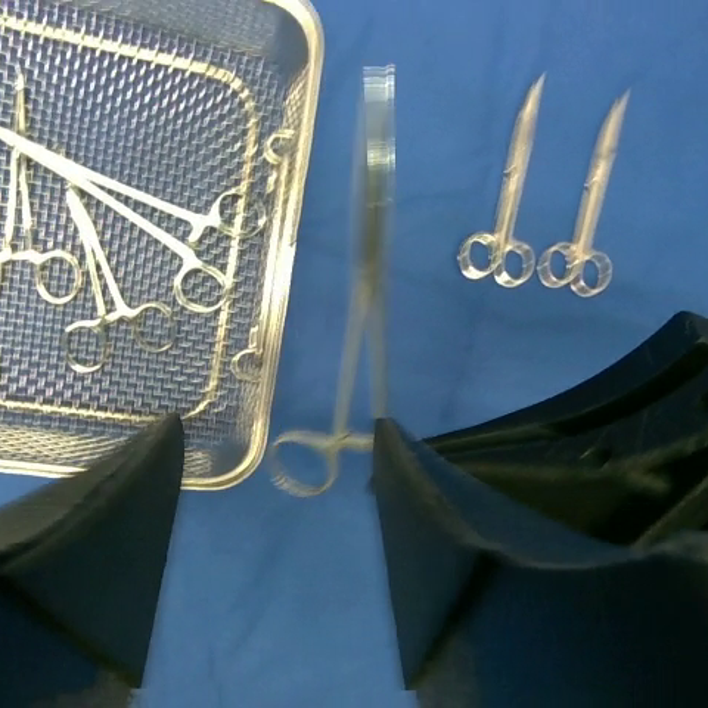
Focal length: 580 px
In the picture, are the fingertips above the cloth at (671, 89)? no
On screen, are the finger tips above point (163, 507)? yes
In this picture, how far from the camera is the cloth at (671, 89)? 40.1 cm
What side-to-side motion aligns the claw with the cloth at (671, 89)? 26.1 cm right
